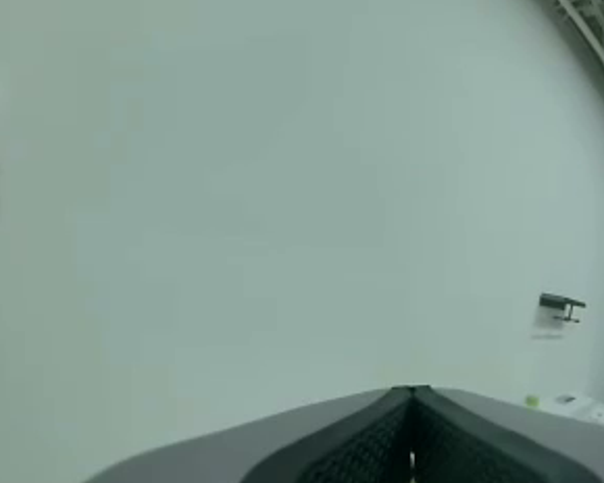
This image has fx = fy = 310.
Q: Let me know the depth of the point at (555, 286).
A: 100.6 centimetres.
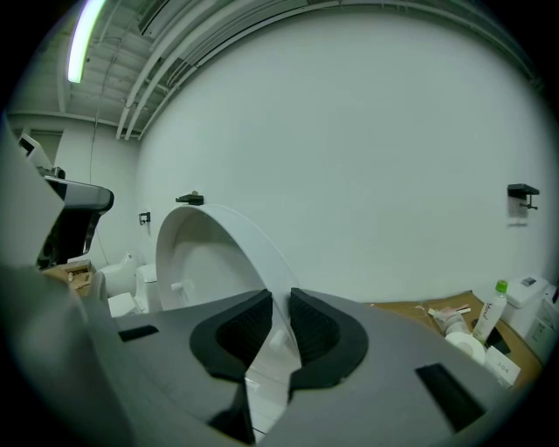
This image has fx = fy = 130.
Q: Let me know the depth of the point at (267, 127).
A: 48.8 centimetres.
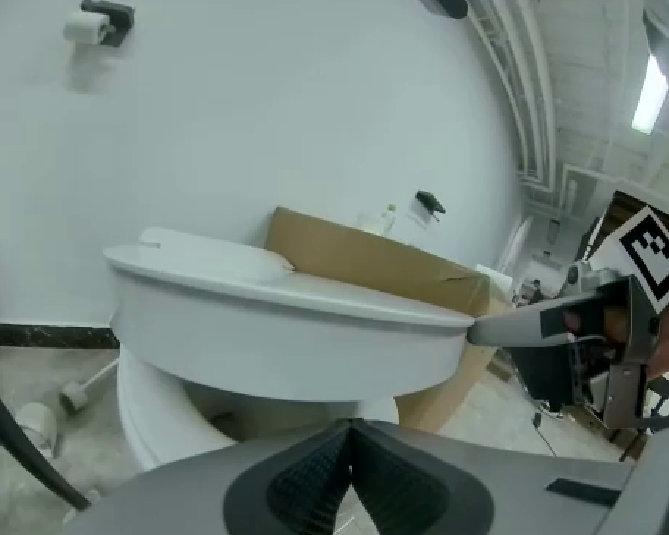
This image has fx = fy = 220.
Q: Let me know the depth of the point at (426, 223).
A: 156.1 centimetres.
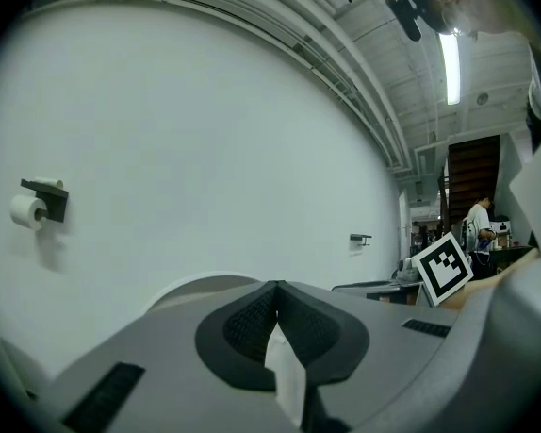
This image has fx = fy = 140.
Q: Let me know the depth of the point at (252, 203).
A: 57.7 centimetres.
